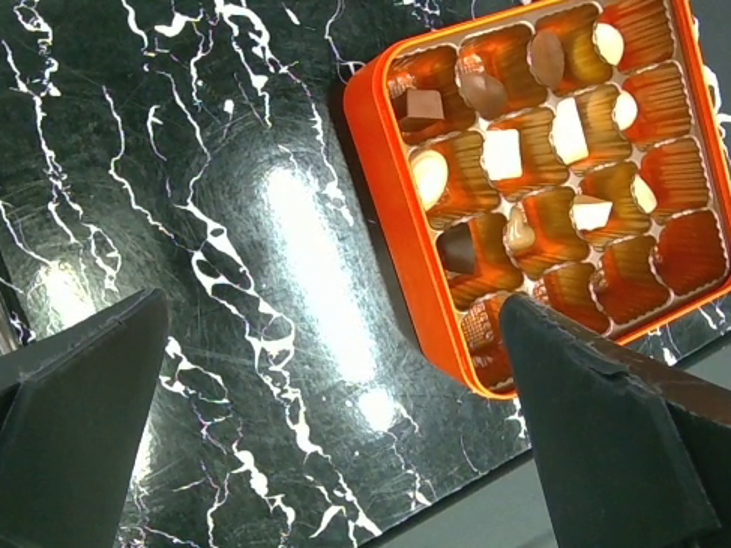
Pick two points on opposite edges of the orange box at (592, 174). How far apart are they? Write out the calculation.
True size ≈ 19.3 cm
Endpoints: (387, 241), (717, 135)
Size in pixels = √((717 - 387)² + (241 - 135)²) = 347 px
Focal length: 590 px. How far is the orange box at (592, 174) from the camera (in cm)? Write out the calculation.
Distance from the camera = focal length · true size / size in pixels = 590 · 19.3 / 347 = 32.8 cm
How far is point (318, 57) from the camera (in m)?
0.316
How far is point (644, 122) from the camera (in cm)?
34.7
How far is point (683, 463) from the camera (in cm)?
7.3
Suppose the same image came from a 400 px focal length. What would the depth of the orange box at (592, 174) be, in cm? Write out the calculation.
Distance from the camera = focal length · true size / size in pixels = 400 · 19.3 / 347 = 22.2 cm
